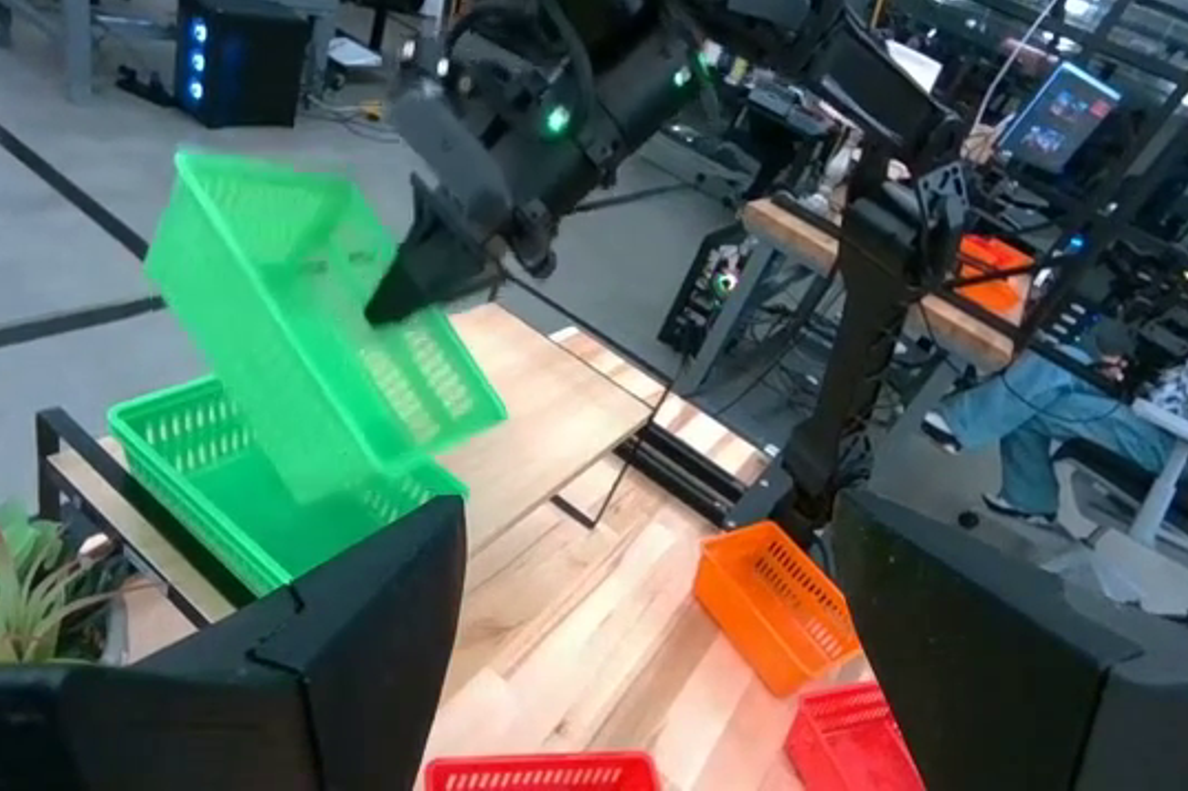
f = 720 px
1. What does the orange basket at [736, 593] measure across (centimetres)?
Around 15.2 cm
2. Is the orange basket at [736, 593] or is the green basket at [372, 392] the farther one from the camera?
The orange basket
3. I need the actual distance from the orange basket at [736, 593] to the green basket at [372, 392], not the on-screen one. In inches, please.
Around 16.4 in
